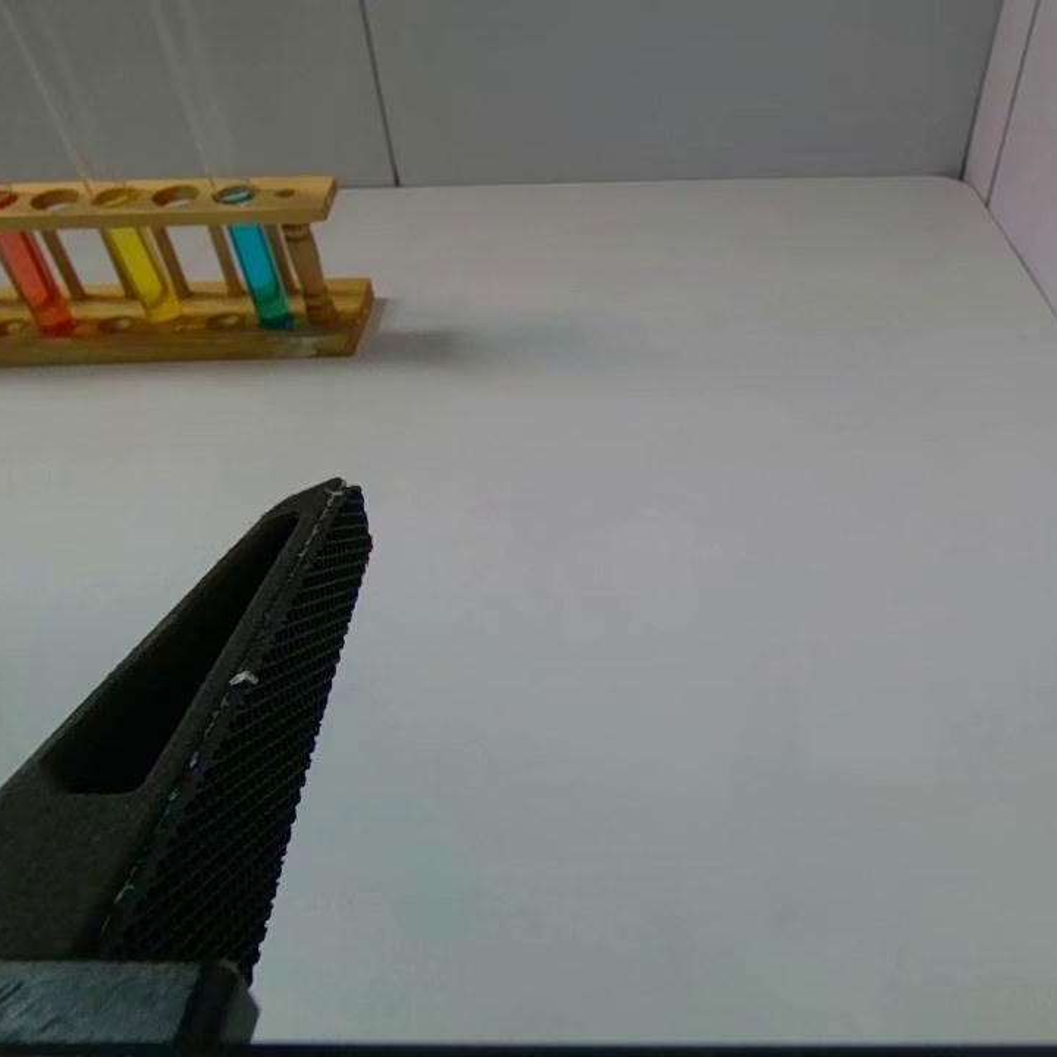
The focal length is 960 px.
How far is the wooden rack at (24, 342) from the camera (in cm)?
49.3
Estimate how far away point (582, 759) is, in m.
0.31
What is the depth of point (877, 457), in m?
0.46
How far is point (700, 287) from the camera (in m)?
0.61
